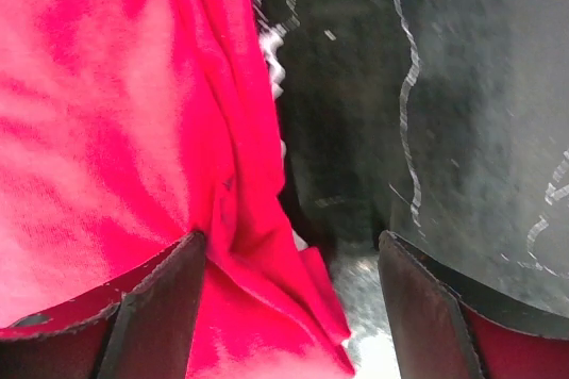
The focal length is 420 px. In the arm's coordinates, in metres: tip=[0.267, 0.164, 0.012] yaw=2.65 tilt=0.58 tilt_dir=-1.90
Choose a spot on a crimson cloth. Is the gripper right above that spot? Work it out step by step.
Crimson cloth: at (113, 122)
Where the gripper would land: (288, 243)
Gap right in the image ≈ -0.058 m
Gap up in the image ≈ 0.043 m
Image right, in the arm's axes = (cos(yaw), sin(yaw)) = (cos(2.65), sin(2.65)) = (-0.882, 0.472)
Image up, in the arm's axes = (-sin(yaw), cos(yaw)) = (-0.472, -0.882)
Move = gap right · image right + gap up · image up = -0.058 · (-0.882, 0.472) + 0.043 · (-0.472, -0.882) = (0.031, -0.065) m
Goal = tip + move = (0.267, 0.164) + (0.031, -0.065) = (0.298, 0.099) m
Distance to move = √(0.031² + (-0.065)²) = 0.072 m
Lined up (within 0.02 m)? 0.072 ≥ 0.02, so no
